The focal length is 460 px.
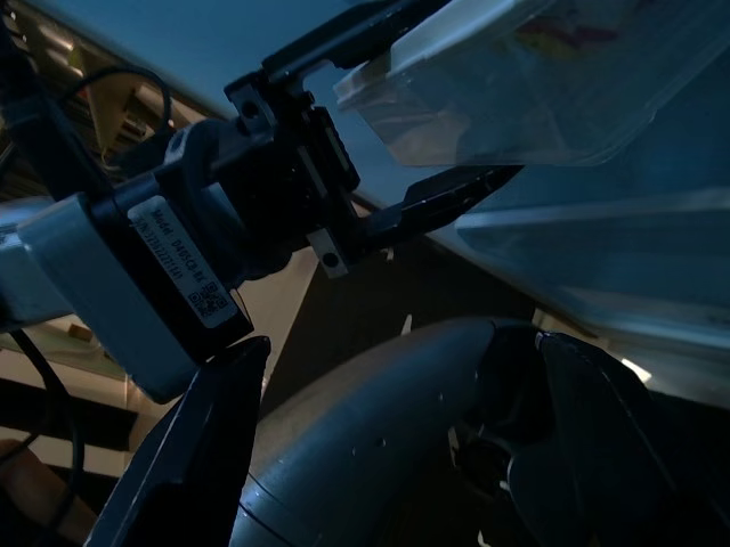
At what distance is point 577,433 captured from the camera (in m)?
0.09

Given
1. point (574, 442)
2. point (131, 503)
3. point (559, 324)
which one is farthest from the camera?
point (559, 324)

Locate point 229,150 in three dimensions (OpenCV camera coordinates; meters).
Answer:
(-0.042, -0.036, 0.142)

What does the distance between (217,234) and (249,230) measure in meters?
0.01

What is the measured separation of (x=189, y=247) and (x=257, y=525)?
0.577 ft

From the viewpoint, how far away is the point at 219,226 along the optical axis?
14.2 centimetres

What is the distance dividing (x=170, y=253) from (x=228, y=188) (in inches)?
1.95

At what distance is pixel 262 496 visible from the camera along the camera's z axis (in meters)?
0.23

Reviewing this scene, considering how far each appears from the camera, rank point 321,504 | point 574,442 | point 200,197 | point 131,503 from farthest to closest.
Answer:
point 321,504
point 200,197
point 574,442
point 131,503

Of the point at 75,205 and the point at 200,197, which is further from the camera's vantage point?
the point at 200,197

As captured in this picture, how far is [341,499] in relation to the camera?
23.8 centimetres

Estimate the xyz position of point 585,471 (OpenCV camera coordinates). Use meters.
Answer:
(0.041, 0.038, 0.085)

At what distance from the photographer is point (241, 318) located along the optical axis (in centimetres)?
10.4

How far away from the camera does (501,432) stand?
322 millimetres

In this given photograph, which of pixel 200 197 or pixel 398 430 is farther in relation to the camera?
pixel 398 430

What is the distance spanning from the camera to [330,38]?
0.432ft

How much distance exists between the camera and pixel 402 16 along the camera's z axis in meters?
0.12

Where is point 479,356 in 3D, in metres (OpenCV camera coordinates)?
(0.080, 0.062, 0.324)

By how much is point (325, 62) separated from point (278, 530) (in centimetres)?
20.6

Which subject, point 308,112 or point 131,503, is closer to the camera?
point 131,503

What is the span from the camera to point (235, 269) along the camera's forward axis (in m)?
0.14

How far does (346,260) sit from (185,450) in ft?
0.33

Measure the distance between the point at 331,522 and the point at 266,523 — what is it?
3.3 centimetres
